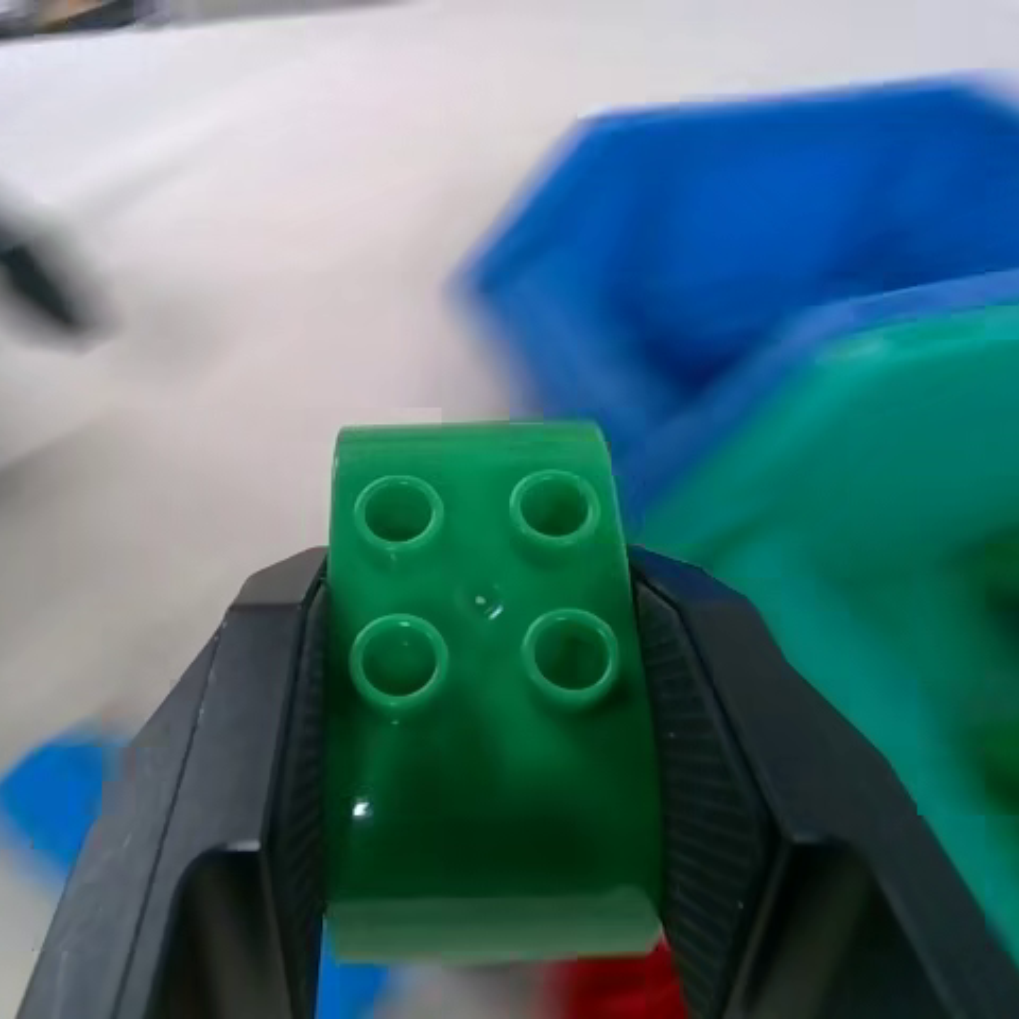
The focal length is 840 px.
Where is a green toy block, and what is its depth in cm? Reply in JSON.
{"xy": [485, 680], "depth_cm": 8.0}
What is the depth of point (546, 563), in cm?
8.6
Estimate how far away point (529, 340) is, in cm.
25.3
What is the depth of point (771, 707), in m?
0.064
